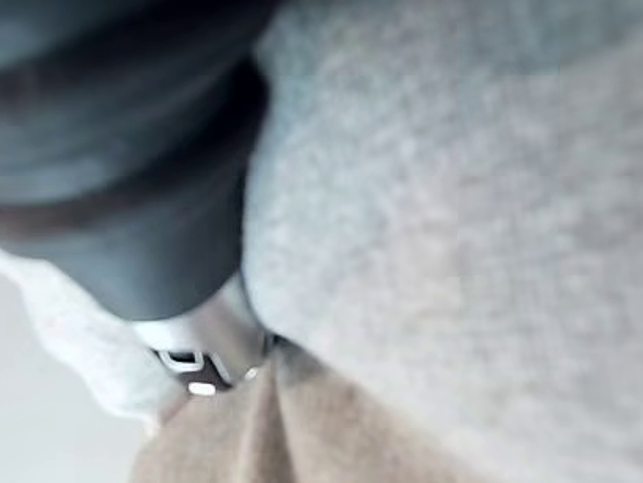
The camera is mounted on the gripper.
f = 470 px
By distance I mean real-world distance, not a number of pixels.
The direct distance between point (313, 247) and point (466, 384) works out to 3.0 cm.
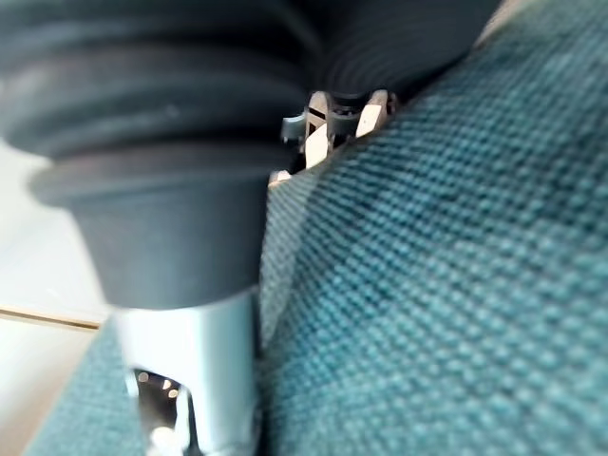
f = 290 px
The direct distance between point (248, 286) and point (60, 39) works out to 6.1 cm.
